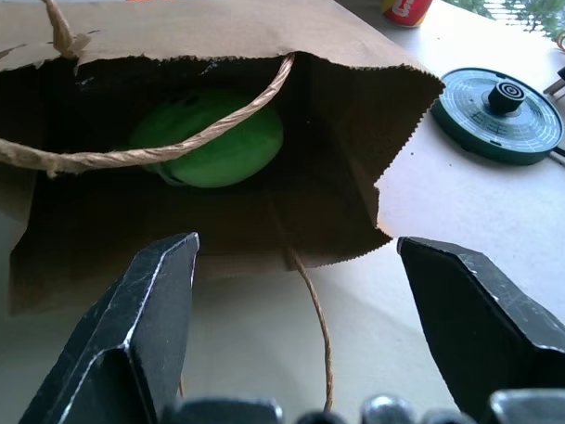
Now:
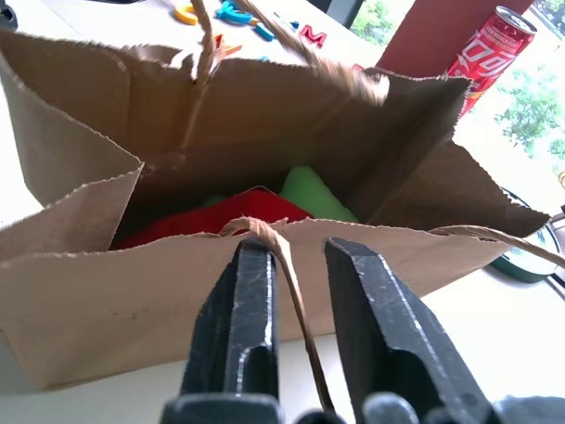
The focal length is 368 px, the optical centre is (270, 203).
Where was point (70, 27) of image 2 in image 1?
out of view
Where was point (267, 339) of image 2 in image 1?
on the gripper
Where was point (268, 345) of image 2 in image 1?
on the gripper
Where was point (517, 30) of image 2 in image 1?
out of view
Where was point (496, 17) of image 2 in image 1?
out of view
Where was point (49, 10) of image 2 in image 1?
out of view
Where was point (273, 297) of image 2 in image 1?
on the gripper
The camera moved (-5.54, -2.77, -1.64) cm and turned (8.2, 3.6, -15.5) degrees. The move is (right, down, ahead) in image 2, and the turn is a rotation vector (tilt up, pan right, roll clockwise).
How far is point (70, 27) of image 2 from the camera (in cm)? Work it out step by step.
Match in image 1: out of view, so can't triangulate
Estimated depth ~ 36.2 cm
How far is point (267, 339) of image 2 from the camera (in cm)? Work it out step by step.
Match in image 1: it moves with the camera, so can't triangulate
Estimated depth ~ 5.9 cm
